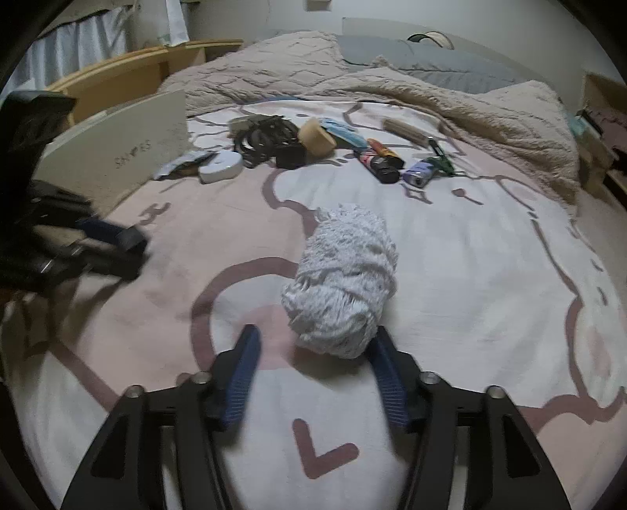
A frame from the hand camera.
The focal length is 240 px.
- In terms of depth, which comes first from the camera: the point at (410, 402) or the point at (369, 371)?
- The point at (410, 402) is in front.
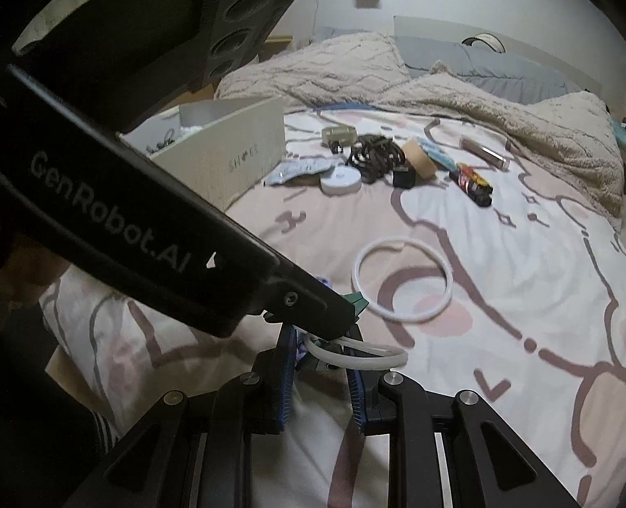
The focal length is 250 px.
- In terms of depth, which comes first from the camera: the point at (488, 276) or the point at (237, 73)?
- The point at (488, 276) is in front.
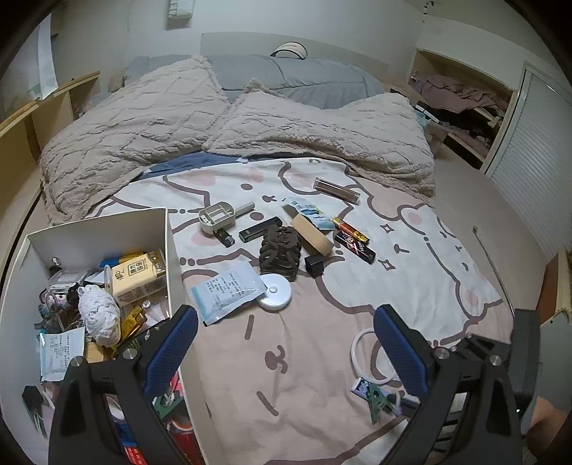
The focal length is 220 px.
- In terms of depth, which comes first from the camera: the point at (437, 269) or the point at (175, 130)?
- The point at (437, 269) is in front.
